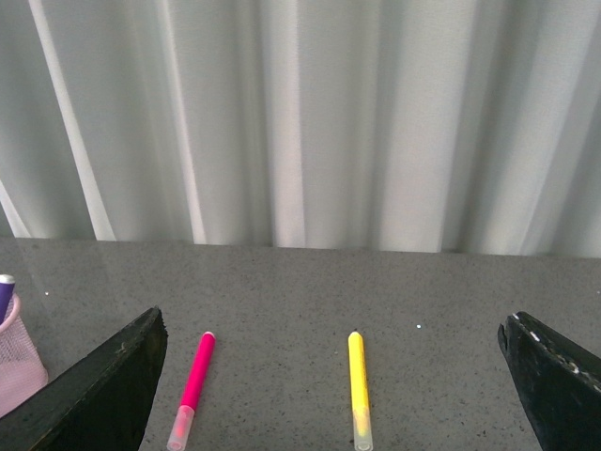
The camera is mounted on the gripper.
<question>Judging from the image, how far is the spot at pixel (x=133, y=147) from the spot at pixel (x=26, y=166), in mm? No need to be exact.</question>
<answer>192 millimeters.</answer>
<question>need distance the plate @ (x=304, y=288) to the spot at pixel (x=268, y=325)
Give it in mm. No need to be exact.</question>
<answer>Not in the image.</answer>
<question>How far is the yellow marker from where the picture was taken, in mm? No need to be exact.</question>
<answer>334 millimeters.</answer>
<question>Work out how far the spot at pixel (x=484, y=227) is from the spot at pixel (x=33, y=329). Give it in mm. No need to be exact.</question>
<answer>684 millimeters.</answer>
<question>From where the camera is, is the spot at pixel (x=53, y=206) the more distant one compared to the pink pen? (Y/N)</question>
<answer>Y.</answer>
